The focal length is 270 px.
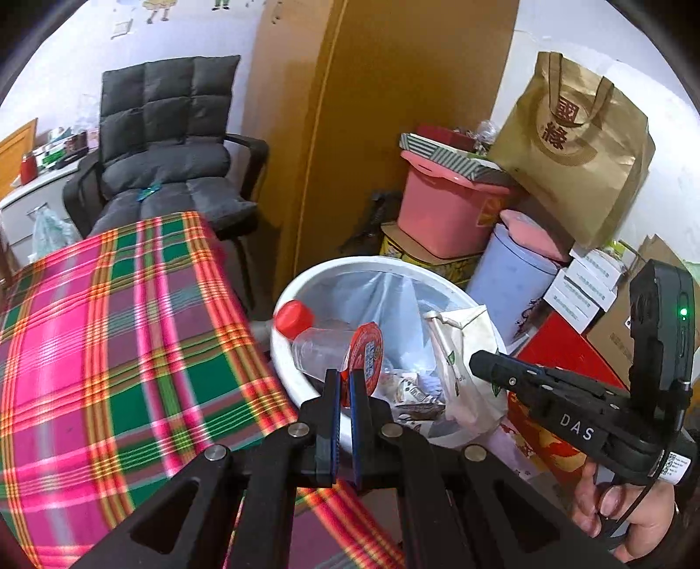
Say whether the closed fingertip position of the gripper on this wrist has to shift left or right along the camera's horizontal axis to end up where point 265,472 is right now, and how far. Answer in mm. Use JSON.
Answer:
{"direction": "left", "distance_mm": 21}

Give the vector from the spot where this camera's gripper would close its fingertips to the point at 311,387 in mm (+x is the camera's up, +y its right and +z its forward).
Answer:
(-23, -26, 55)

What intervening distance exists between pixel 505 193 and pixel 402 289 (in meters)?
0.404

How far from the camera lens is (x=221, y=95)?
526 mm

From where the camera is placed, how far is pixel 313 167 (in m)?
0.496

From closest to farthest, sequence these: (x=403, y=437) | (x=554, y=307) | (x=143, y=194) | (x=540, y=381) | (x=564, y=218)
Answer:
(x=403, y=437) → (x=540, y=381) → (x=564, y=218) → (x=554, y=307) → (x=143, y=194)

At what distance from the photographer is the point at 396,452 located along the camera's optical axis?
72 millimetres

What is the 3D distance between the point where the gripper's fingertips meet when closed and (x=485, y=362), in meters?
0.093

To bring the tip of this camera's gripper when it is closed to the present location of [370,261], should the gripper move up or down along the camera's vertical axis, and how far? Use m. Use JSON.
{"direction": "up", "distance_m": 0.090}

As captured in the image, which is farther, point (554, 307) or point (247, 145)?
point (247, 145)

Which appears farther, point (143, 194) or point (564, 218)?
point (143, 194)

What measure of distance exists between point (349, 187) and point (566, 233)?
1.688 feet

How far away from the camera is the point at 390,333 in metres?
0.373

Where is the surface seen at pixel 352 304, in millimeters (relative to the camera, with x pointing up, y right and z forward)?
(2, 7, 341)

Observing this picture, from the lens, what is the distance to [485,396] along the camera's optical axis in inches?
6.25

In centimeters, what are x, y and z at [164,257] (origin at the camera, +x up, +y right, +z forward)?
(5.9, -22.3, 26.9)

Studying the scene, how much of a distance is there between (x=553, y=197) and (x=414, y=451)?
1.692 feet

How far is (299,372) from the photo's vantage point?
0.193 meters

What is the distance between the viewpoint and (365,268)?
33.0 centimetres

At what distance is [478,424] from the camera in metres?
0.160

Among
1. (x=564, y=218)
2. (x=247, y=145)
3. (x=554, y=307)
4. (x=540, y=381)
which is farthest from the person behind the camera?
(x=247, y=145)

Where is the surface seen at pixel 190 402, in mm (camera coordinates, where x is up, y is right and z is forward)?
(-69, -112, 160)

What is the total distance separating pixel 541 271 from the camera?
0.446 meters

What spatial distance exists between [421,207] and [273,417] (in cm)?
54.9

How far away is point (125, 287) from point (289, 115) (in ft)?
1.612

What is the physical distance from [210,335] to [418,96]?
0.627 m

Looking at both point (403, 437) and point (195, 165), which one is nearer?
point (403, 437)
